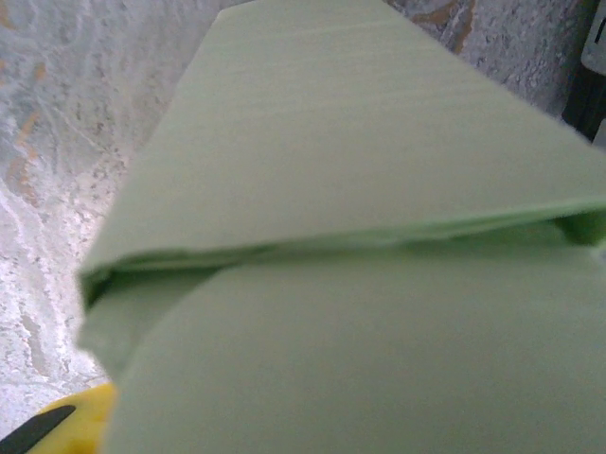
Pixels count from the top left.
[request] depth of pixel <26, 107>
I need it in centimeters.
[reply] 10.2
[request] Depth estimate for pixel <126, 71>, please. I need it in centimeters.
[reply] 10.3
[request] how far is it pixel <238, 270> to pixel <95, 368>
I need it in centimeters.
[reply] 18.1
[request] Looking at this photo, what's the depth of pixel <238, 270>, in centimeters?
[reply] 4.6
